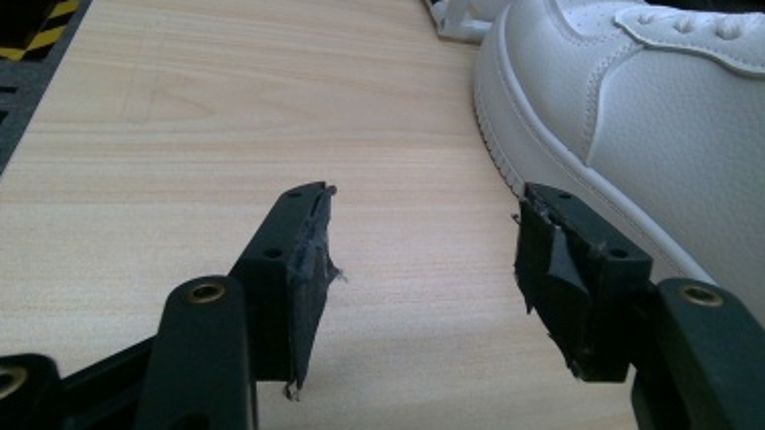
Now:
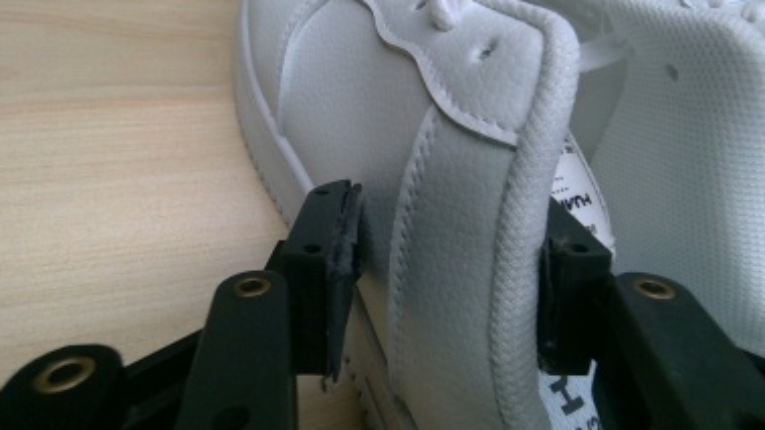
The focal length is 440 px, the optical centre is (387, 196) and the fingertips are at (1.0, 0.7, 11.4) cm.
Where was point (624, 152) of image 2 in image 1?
out of view
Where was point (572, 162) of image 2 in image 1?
out of view
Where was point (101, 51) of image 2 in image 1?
[372, 104]
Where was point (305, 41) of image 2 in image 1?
[617, 86]
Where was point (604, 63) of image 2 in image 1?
out of view
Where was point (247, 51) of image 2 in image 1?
[524, 102]
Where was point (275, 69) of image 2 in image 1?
[583, 111]
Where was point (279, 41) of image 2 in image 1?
[584, 88]
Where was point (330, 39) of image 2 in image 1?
[650, 82]
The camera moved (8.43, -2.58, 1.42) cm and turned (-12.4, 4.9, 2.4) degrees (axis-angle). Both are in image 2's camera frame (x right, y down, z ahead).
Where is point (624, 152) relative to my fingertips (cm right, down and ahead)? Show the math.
Match in image 1: out of view, so can't triangulate
Depth by eye ≈ 11.4 cm
Right of the camera = (x - centre x) · depth / focal length = (624 - 387) · 11.4 / 440 = 6.1 cm
Down from the camera = (y - centre y) · depth / focal length = (152 - 196) · 11.4 / 440 = -1.1 cm
From the fingertips = (right, down, depth) - fingertips = (6.1, -1.1, 11.4) - (1.0, 0.7, 11.4) = (5.1, -1.8, 0.0) cm
Between the fingers? no
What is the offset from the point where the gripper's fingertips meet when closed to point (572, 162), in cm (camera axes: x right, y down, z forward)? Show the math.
Match in image 1: out of view, so can't triangulate
Depth by eye ≈ 12.5 cm
Right of the camera = (x - centre x) · depth / focal length = (572 - 387) · 12.5 / 440 = 5.3 cm
Down from the camera = (y - centre y) · depth / focal length = (162 - 196) · 12.5 / 440 = -1.0 cm
From the fingertips = (right, down, depth) - fingertips = (5.3, -1.0, 12.5) - (1.0, 0.7, 11.4) = (4.3, -1.7, 1.1) cm
Between the fingers? no
